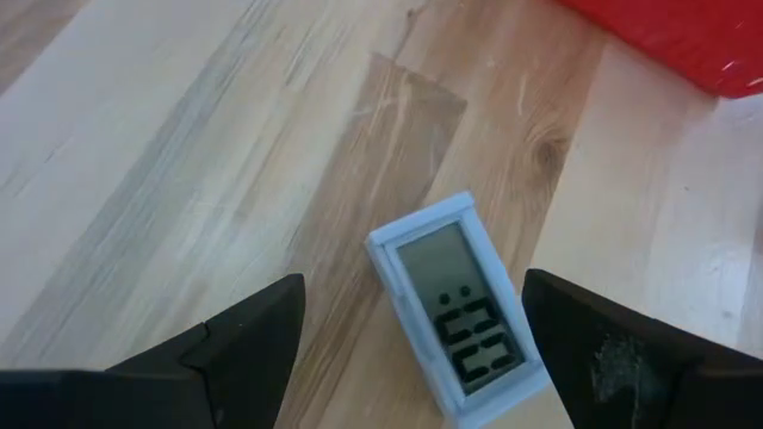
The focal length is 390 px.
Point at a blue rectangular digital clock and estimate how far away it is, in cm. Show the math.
Position in the image: (435, 260)
Opposite edges: (408, 336), (513, 289)
Apparent span = sqrt((513 - 408)^2 + (336 - 289)^2) = 115 px
Real span ≈ 3.8 cm
Depth = focal length * real span / apparent span = 390 * 3.8 / 115 = 12.9 cm
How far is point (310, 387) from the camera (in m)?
0.117
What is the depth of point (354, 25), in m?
0.149
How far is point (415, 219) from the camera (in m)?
0.124
